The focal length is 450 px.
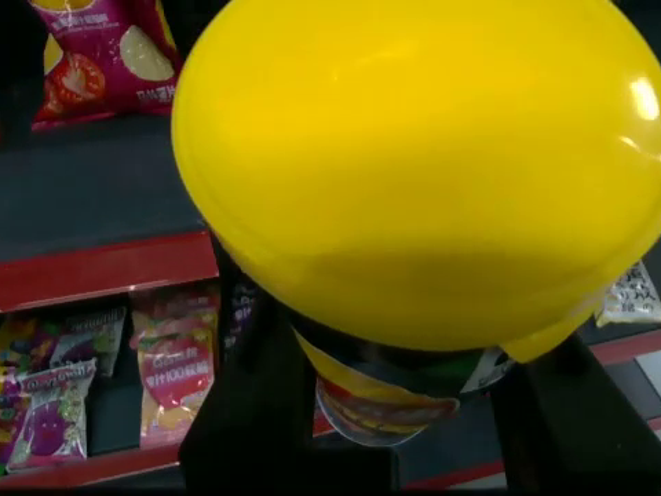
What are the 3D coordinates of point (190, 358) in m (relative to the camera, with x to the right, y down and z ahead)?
(-0.208, 0.168, 0.690)

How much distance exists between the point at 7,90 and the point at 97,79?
6.11 inches

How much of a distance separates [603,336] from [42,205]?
31.20 inches

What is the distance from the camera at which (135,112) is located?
18.45 inches

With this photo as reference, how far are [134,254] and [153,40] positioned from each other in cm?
24.0

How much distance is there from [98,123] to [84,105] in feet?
0.07

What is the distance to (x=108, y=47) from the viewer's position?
428mm

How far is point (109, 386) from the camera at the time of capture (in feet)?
2.31

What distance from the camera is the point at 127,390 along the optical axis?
27.53 inches

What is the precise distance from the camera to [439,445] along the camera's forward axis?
99.6 centimetres

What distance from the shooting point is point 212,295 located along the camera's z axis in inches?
31.10

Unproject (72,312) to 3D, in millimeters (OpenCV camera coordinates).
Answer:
(-438, 110, 795)

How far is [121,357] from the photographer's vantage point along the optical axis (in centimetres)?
73.2

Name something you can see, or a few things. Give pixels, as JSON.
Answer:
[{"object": "yellow-lid can", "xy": [424, 164]}]

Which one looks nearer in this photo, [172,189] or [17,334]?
[172,189]

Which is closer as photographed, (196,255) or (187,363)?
(196,255)

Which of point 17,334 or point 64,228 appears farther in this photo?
point 17,334

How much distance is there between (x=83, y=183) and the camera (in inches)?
15.86
